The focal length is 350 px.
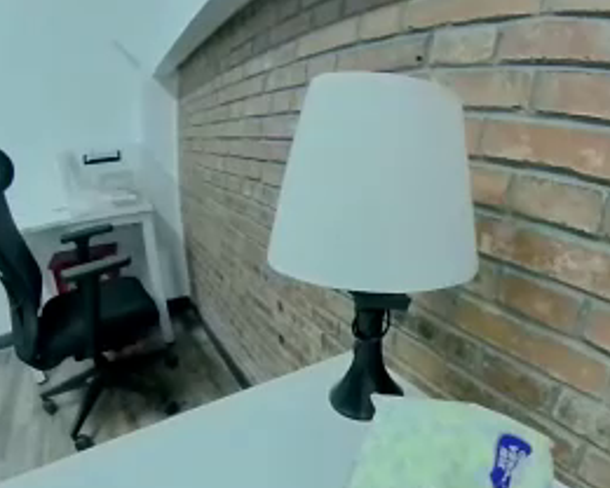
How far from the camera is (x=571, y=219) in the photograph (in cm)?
30.4

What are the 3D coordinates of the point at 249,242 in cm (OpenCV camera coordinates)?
(-17.7, -0.5, 122.5)

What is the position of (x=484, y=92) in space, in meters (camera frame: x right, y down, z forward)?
(0.204, -0.198, 0.399)

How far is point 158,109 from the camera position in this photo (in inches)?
85.86

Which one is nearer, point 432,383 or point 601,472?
point 601,472

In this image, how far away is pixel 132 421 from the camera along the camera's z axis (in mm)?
1495

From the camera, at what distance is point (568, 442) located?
30.1 centimetres

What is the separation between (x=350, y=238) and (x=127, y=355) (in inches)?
81.88

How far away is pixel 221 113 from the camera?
4.527ft

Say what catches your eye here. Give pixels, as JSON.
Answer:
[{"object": "pack", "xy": [435, 446]}]

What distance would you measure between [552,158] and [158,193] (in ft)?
7.462

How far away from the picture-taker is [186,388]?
67.01 inches

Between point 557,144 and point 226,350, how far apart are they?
1794mm

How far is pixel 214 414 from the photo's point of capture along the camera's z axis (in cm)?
43.1

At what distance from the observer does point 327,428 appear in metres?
0.391

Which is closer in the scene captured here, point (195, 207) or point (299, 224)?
point (299, 224)

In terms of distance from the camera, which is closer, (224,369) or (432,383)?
(432,383)

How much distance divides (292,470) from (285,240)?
0.232 m
